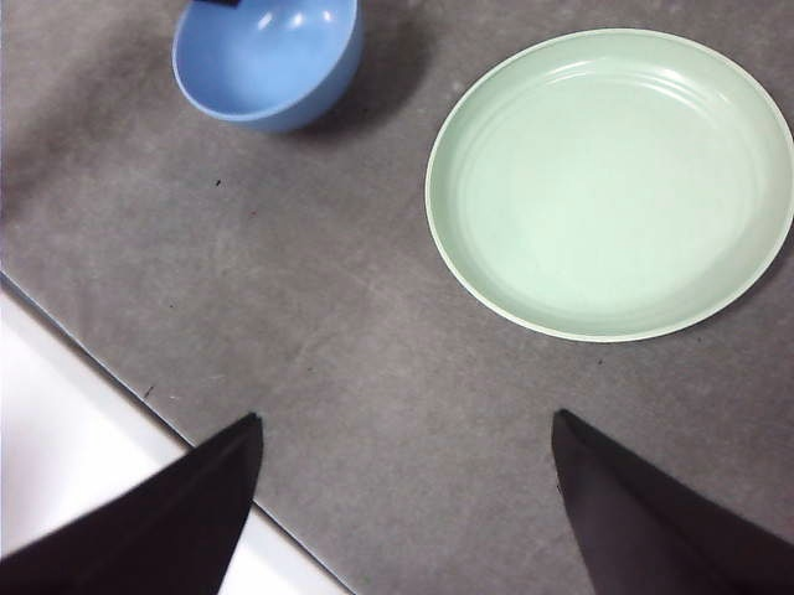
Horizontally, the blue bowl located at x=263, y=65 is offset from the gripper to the left.
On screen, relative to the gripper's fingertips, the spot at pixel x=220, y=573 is lower.
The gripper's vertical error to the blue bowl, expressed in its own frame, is 8cm up.
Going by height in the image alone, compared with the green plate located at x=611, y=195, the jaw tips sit lower.
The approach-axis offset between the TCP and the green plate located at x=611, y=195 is 23cm.
